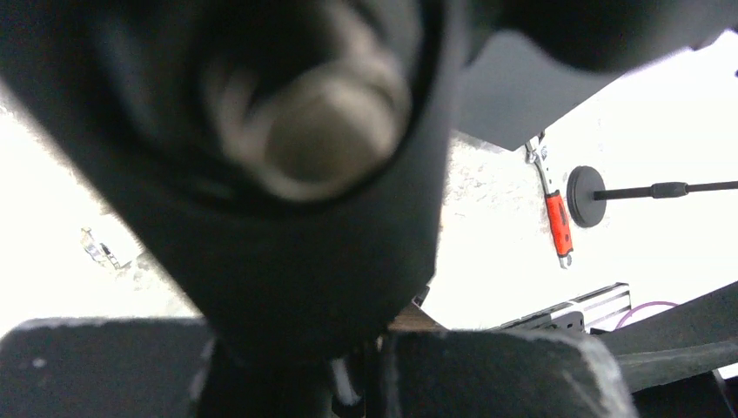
### What's the camera depth reading for the spot at <526, 129>?
Approximately 47.5 centimetres

### What's the depth of the spot at <647, 336> in this frame?
Approximately 14.9 centimetres

### How far back from the lens is the spot at <593, 204>?
Approximately 66.2 centimetres

### Depth to the spot at <473, 183>, please.
Approximately 51.8 centimetres

### What's the distance from my viewpoint to the spot at <566, 363>?
Approximately 3.2 centimetres

### Depth order question: does the spot at <472, 259> come after the spot at <564, 204> going away from the camera?
No

### Between the spot at <526, 129> and the spot at <566, 363>, what's the distance?
Approximately 49.4 centimetres

